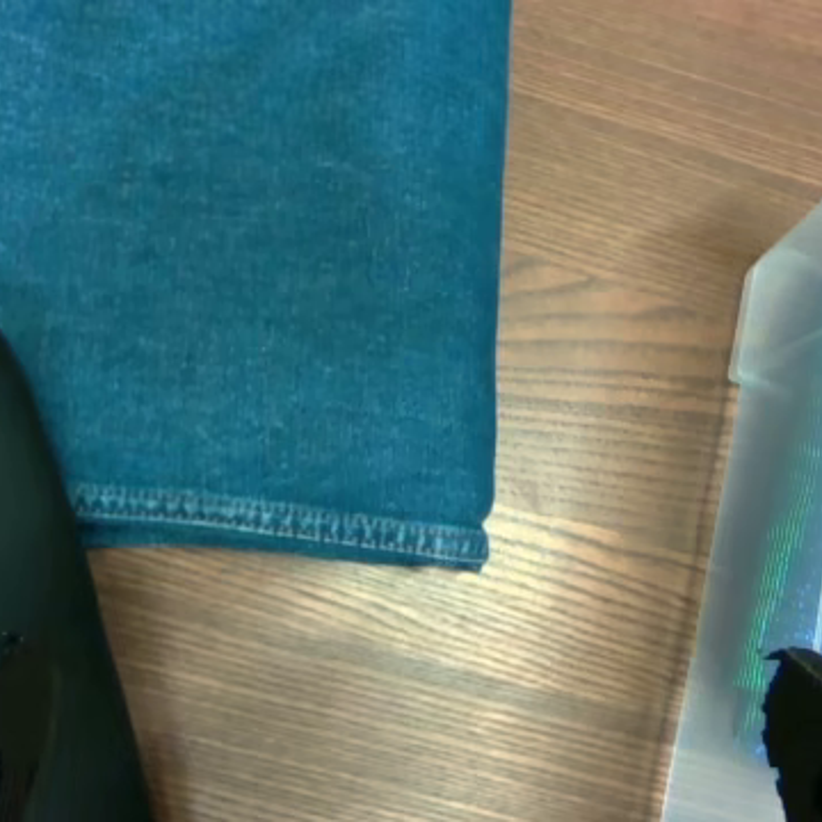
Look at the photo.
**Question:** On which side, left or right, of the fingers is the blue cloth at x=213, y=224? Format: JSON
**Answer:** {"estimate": "left"}

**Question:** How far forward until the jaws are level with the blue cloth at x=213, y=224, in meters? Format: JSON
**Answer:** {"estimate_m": 0.214}

